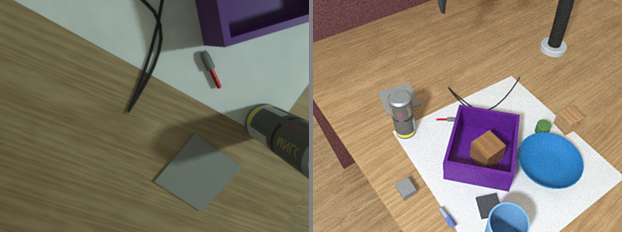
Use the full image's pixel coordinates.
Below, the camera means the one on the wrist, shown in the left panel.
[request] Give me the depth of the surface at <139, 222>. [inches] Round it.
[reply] ~16 in
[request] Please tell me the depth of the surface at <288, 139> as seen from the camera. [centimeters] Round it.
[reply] ~29 cm
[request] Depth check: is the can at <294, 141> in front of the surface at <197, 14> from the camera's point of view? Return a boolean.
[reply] true
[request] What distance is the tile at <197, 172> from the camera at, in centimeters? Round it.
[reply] ~40 cm
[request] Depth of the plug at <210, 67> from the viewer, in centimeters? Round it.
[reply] ~35 cm
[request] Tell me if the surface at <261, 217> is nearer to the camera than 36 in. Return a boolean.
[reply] true
